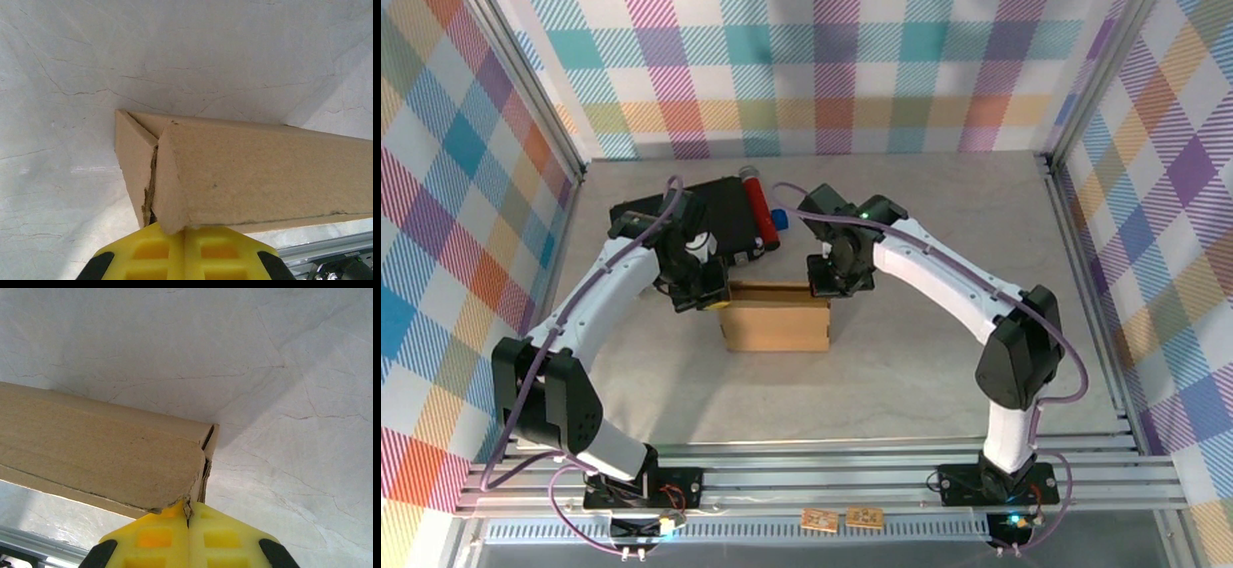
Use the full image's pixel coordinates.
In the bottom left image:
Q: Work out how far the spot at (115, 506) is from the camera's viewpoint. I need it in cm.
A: 8.4 centimeters
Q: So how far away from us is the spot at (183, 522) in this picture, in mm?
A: 74 millimeters
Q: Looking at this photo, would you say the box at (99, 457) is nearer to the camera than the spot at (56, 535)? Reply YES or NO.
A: YES
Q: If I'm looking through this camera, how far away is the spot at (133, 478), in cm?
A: 9.4 centimeters
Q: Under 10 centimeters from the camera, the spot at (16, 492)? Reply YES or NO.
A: NO
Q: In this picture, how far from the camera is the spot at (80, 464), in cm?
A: 9.9 centimeters
